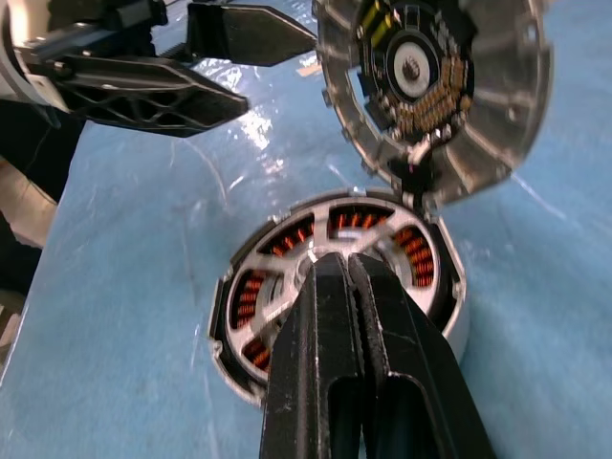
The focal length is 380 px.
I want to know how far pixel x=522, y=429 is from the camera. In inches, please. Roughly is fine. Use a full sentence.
Pixel x=522, y=429 sits 4 inches from the camera.
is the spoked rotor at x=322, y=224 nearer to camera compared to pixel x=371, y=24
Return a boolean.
False
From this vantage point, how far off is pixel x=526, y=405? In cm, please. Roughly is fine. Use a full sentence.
The z-distance from the camera to pixel x=526, y=405 is 11 centimetres.
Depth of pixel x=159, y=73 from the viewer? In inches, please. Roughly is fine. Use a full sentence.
Along the camera's viewing axis, pixel x=159, y=73 is 5 inches out.
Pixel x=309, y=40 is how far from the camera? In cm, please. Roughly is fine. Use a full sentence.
Pixel x=309, y=40 has a depth from the camera of 18 centimetres.
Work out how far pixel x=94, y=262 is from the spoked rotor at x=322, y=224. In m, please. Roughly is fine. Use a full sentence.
Pixel x=94, y=262 and the spoked rotor at x=322, y=224 are 0.18 metres apart.
